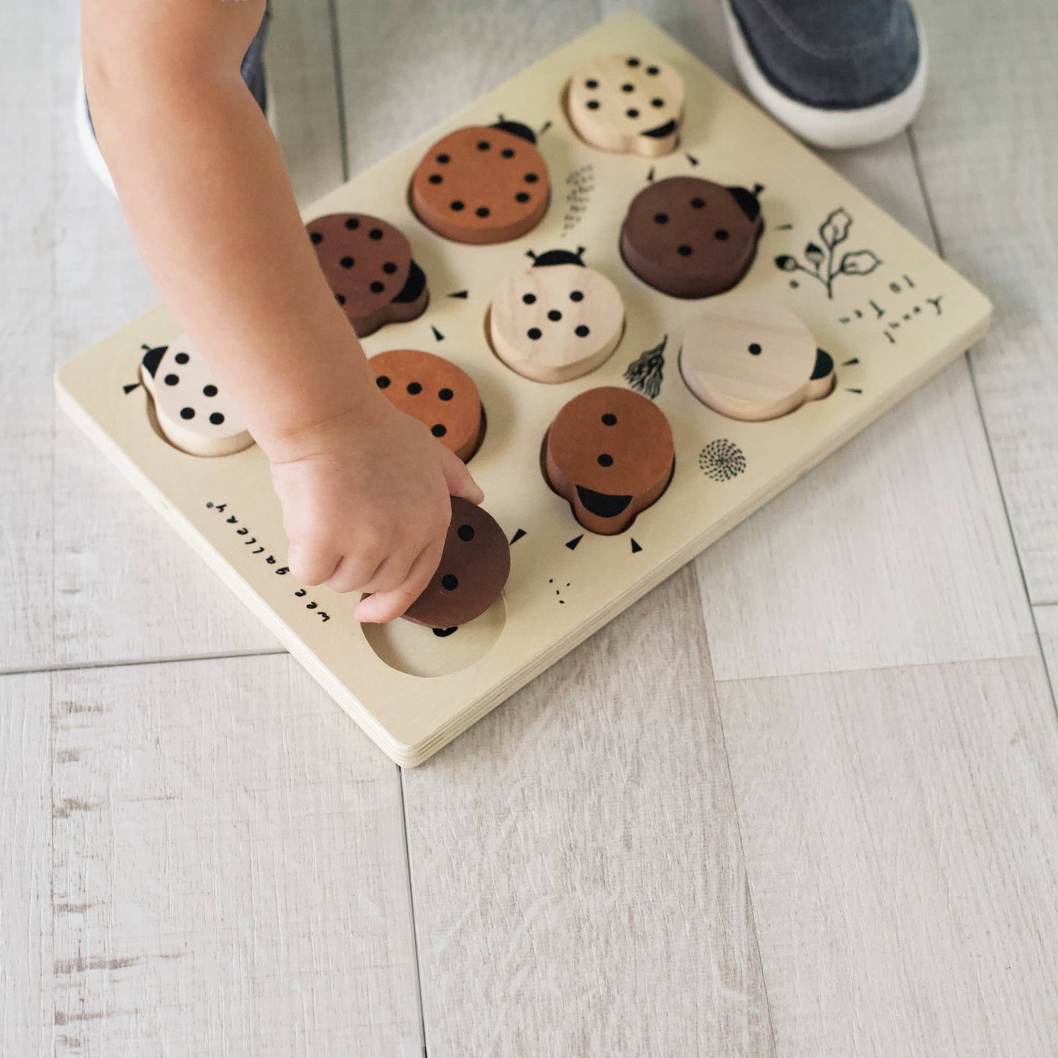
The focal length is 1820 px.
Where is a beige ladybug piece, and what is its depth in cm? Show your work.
Position in the image: (753, 361)
Endpoints: (682, 347), (835, 377)
Span in pixels = √((835 - 682)² + (377 - 347)²) = 156 px
Real span ≈ 5.6 cm
Depth = focal length · real span / span in pixels = 1820 · 5.6 / 156 = 65.3 cm
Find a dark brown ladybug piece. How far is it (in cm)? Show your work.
Position in the image: (370, 270)
Endpoints: (326, 216), (408, 318)
Span in pixels = √((408 - 326)² + (318 - 216)²) = 131 px
Real span ≈ 4.8 cm
Depth = focal length · real span / span in pixels = 1820 · 4.8 / 131 = 66.7 cm
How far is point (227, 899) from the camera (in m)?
0.59
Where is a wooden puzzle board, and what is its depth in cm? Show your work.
Position in the image: (545, 534)
Endpoints: (234, 585), (888, 217)
Span in pixels = √((888 - 234)² + (585 - 217)²) = 750 px
Real span ≈ 27.0 cm
Depth = focal length · real span / span in pixels = 1820 · 27.0 / 750 = 65.5 cm
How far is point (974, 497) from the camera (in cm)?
66.7
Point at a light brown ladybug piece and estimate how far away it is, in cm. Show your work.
Position in the image: (610, 456)
Endpoints: (601, 532), (617, 386)
Span in pixels = √((617 - 601)² + (532 - 386)²) = 147 px
Real span ≈ 5.1 cm
Depth = focal length · real span / span in pixels = 1820 · 5.1 / 147 = 63.1 cm
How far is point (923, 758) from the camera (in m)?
0.62
